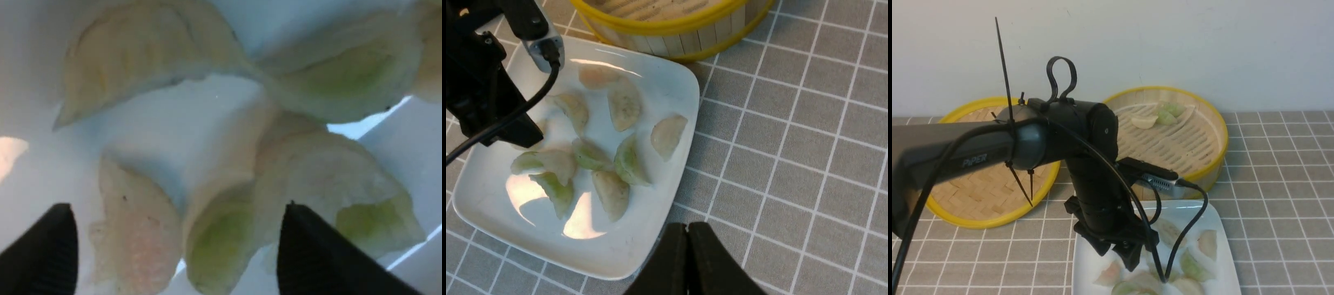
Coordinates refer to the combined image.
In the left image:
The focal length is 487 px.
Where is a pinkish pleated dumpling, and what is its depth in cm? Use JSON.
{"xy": [136, 243], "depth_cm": 14.0}
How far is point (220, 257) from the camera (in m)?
0.142
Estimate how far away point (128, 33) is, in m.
0.108
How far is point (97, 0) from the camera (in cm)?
11.3
